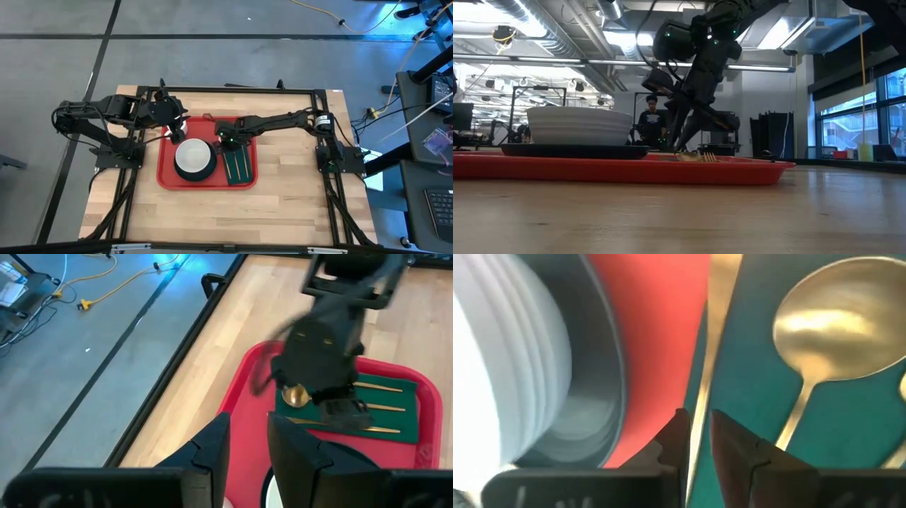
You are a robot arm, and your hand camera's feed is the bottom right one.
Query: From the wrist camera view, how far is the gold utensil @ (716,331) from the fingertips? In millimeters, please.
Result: The fingertips are 49 mm from the gold utensil @ (716,331).
